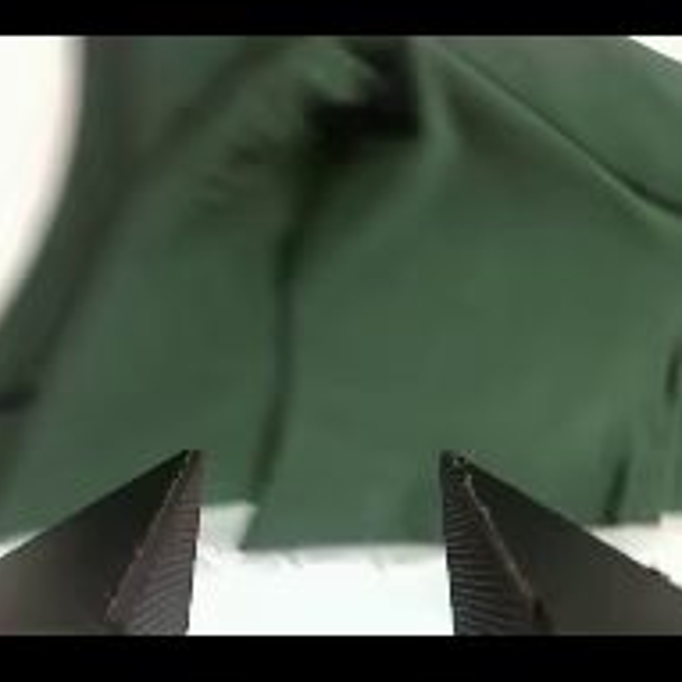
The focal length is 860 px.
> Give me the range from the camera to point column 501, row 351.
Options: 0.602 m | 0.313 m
0.313 m
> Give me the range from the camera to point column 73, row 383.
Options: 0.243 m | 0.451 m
0.243 m
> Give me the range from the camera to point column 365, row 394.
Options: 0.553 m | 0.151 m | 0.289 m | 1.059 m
0.289 m
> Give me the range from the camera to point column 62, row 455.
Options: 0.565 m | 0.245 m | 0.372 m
0.245 m
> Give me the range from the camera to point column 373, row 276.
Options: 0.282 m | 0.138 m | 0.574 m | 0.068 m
0.282 m
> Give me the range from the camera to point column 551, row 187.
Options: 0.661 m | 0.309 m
0.309 m
